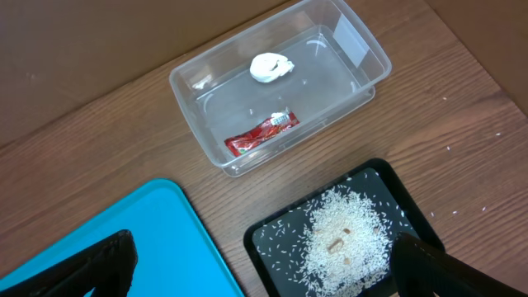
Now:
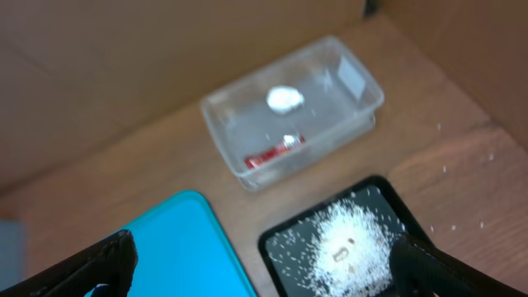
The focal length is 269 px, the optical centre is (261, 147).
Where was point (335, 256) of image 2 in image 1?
[329, 248]
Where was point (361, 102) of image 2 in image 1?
[360, 71]
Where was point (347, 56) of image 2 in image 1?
[347, 15]
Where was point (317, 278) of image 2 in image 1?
[309, 272]
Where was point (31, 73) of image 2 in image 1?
out of view
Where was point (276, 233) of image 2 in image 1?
[264, 225]
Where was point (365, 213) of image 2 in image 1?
[362, 199]
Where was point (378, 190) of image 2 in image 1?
[376, 173]
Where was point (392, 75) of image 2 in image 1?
[394, 36]
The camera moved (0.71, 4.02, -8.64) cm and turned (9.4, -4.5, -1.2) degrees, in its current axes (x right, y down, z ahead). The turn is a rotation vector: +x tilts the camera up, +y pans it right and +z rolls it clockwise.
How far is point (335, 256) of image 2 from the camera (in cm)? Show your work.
In image 1: (329, 248)
Lens distortion: small
Without the rotation = (329, 248) rotated by (-9.4, 4.5, 1.2) degrees = (356, 307)
Parallax in y = 307 - 256 = 51 px
Pixels from centre = 307 - 147 = 160 px
Depth = (focal length × move down - pixels from centre × move ahead) / parallax = (269 × 4.02 - 160 × (-8.64)) / 51 = (1081.38 - (-1382.4)) / 51 = 2463.78 / 51 = 48.3 cm
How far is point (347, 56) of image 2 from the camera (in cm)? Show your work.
In image 1: (347, 15)
Lens distortion: small
Without the rotation = (347, 15) rotated by (-9.4, 4.5, 1.2) degrees = (367, 65)
Parallax in x = 367 - 347 = 20 px
Pixels from centre = 367 - 261 = 106 px
Depth = (focal length × move right - pixels from centre × move ahead) / parallax = (269 × 0.71 - 106 × (-8.64)) / 20 = (190.99 - (-915.84)) / 20 = 1106.83 / 20 = 55.3 cm
